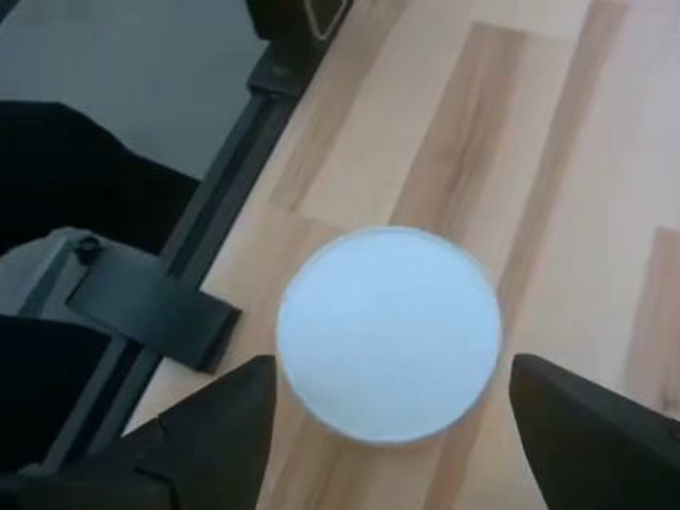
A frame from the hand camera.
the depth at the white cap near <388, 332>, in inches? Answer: 4.2 inches
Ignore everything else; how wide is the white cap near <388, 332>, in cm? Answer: 4.7 centimeters
